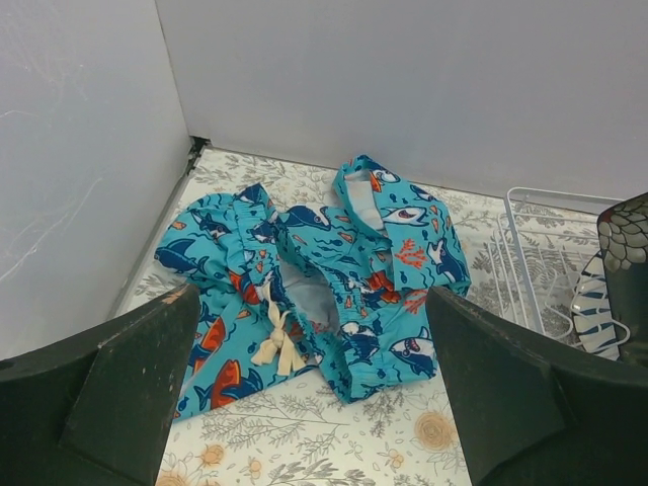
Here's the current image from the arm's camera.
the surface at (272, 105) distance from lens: 59.2 cm.
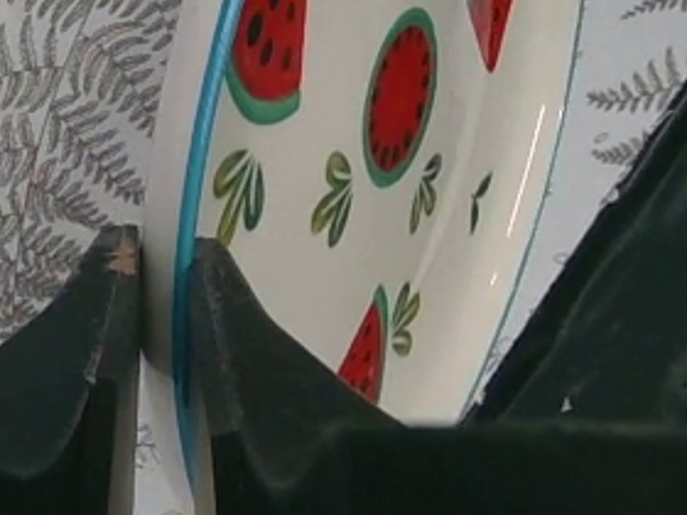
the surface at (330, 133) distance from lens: 19.1 cm.
